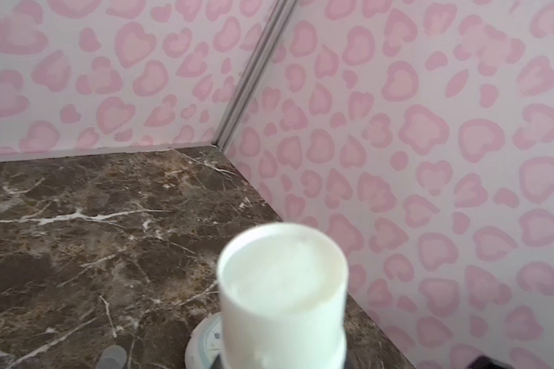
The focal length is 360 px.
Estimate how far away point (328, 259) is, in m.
0.067
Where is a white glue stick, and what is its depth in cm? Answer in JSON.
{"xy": [284, 268], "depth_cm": 6.6}
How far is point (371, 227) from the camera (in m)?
0.733
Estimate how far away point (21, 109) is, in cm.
53.4
